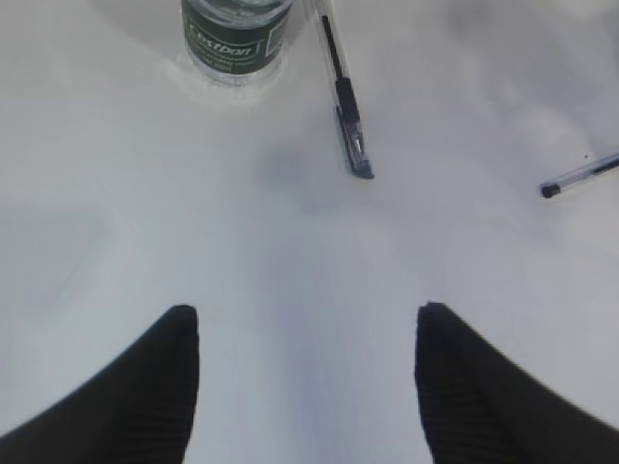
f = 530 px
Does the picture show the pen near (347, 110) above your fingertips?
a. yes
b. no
a
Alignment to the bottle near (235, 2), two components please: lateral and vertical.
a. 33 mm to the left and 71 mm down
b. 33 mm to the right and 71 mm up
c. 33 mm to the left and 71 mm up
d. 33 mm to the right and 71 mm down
c
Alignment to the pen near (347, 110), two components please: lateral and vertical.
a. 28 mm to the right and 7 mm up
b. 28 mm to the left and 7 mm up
a
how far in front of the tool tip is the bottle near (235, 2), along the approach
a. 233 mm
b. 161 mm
b
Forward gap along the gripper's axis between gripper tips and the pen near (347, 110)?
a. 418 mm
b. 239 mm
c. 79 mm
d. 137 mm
b
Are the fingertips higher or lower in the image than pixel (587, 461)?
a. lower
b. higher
b
